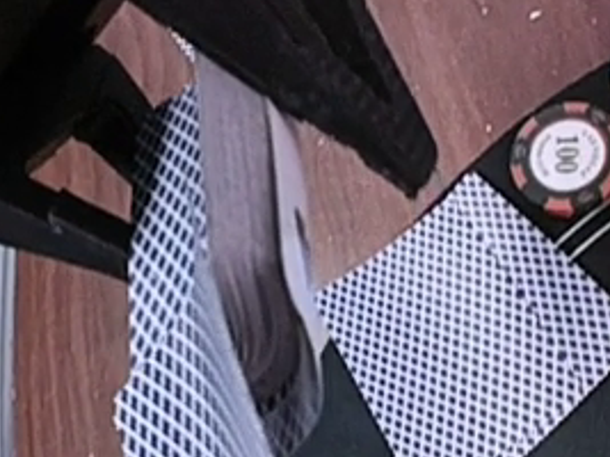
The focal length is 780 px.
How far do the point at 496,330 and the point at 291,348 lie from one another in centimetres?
14.0

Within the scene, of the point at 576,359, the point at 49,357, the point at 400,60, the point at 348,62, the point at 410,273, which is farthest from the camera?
the point at 49,357

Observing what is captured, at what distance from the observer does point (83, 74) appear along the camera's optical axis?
0.183 metres

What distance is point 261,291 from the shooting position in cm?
11.1

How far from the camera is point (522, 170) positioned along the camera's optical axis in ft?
0.830

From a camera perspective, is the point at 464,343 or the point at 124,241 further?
the point at 464,343

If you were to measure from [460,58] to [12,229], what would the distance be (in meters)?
0.196

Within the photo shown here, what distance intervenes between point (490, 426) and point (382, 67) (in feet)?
0.432

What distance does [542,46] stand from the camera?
27.8cm

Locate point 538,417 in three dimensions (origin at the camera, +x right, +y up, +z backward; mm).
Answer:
(71, -56, -224)

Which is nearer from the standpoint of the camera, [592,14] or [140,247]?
[140,247]

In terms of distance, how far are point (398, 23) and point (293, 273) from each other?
226 millimetres

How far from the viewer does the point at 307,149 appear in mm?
317

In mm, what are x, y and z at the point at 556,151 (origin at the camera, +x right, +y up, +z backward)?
(83, 27, -248)

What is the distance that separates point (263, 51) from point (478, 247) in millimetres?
153

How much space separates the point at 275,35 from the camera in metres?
0.120

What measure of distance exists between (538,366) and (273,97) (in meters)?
0.143

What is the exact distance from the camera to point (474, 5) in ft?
0.987

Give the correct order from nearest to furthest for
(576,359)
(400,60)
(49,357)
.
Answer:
(576,359), (400,60), (49,357)

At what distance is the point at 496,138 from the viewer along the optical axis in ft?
0.895

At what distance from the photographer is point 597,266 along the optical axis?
234mm

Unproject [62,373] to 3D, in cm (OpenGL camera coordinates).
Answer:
(-11.4, -6.6, -34.8)
